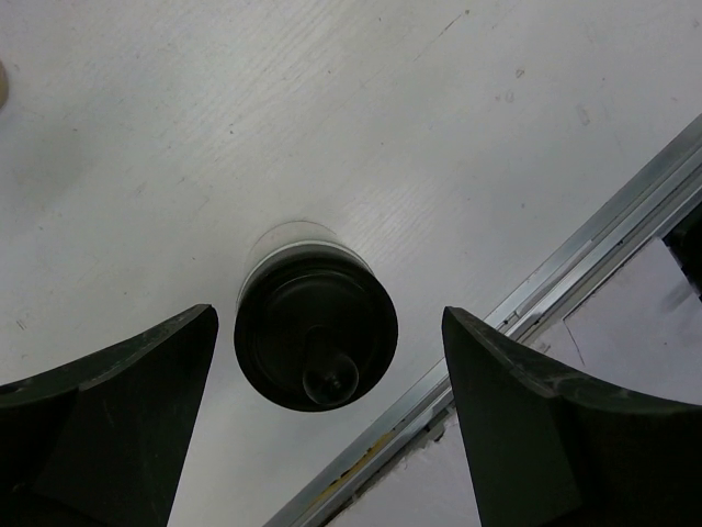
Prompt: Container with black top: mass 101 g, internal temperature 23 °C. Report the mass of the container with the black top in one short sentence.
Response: The container's mass is 101 g.

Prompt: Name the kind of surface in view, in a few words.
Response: A pale, marked tabletop

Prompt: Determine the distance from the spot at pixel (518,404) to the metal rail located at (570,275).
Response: 9.7 inches

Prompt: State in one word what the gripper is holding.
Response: Nothing

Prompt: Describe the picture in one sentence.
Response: Two dark gripper fingers are open on either side of a round container with a black top, which stands on a pale surface with a metal strip along its edge.

